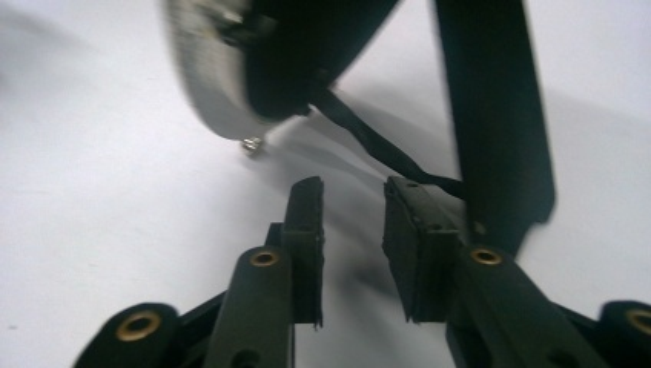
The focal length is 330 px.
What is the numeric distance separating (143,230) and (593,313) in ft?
0.564

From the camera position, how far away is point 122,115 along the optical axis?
0.182 m

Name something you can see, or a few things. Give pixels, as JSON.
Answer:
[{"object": "thin black cord", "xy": [376, 146]}]

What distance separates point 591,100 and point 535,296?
18.2cm

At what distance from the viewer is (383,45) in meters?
0.222

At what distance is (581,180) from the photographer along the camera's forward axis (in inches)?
5.95

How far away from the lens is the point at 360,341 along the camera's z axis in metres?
0.111

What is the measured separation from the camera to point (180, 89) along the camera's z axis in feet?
0.641

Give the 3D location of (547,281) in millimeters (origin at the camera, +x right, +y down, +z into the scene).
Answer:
(82, 36, 122)

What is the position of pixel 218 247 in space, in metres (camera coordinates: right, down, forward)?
(-0.042, 0.026, 0.133)

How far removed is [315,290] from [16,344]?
11.1 cm

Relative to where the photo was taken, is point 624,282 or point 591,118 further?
point 591,118

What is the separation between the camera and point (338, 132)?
17.2cm

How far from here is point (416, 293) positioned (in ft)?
0.253

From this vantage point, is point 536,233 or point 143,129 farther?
point 143,129

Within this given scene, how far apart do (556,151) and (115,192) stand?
0.209 m

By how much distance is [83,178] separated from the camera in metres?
0.155

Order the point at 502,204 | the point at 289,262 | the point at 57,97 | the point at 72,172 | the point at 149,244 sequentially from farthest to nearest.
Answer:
the point at 57,97
the point at 72,172
the point at 149,244
the point at 502,204
the point at 289,262
